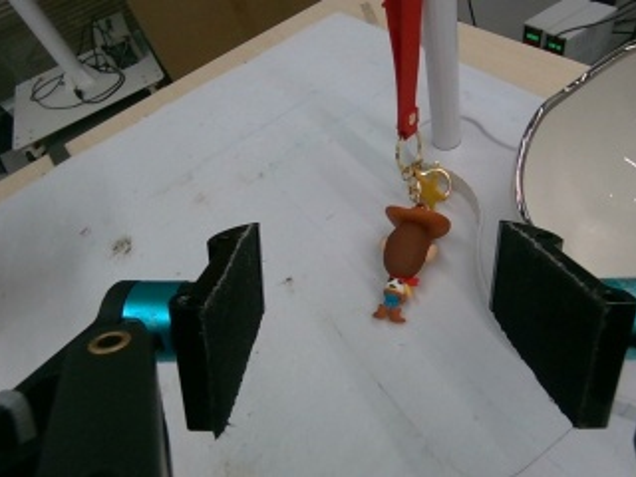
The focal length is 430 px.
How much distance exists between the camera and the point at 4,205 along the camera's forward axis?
438mm

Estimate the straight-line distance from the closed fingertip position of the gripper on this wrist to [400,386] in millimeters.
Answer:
134

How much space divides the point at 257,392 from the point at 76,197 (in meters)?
0.286

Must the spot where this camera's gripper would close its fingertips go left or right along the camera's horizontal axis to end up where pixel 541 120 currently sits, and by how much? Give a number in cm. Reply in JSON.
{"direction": "right", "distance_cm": 9.1}

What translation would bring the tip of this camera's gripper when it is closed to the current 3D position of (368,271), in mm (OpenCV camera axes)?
(20, 12, 160)

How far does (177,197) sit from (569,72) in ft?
1.098

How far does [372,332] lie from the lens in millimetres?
246

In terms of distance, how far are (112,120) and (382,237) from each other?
406 mm

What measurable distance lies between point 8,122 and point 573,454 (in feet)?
7.367

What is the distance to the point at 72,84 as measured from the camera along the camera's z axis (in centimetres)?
184.8

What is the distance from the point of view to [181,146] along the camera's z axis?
1.376 feet

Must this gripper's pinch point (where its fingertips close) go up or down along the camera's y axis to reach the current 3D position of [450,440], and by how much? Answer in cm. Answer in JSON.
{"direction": "down", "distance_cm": 8.7}

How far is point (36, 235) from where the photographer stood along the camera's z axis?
0.393 m

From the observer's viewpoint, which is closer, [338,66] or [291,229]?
[291,229]

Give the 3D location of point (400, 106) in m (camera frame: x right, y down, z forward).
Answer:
(0.050, -0.080, 0.258)

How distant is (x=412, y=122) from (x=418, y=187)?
0.137 ft

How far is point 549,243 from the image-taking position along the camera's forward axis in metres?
0.086

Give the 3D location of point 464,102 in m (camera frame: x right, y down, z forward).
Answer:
(0.118, -0.110, 0.342)

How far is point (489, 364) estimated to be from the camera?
0.218 m

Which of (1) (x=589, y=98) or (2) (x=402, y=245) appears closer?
(1) (x=589, y=98)

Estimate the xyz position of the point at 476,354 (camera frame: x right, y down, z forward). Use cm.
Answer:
(8.3, 6.1, 22.3)

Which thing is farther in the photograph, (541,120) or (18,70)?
(18,70)

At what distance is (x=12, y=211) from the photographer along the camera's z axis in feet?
1.404

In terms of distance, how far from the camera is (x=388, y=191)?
0.308 metres

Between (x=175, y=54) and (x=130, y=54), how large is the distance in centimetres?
33.0

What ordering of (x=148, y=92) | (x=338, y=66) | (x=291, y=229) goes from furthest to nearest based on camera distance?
1. (x=148, y=92)
2. (x=338, y=66)
3. (x=291, y=229)

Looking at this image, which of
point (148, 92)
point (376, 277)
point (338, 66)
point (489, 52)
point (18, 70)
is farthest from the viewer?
point (18, 70)
